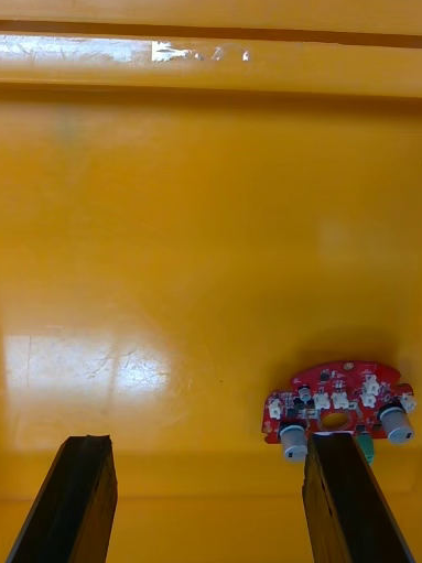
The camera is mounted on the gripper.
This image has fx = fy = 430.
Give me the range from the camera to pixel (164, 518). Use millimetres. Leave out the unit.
309
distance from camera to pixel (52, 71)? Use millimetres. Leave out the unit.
133
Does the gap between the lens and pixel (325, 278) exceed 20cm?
yes
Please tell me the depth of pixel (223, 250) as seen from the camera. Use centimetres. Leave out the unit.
23.2
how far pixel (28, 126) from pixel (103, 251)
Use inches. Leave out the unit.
2.8
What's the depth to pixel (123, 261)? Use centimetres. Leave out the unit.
23.2
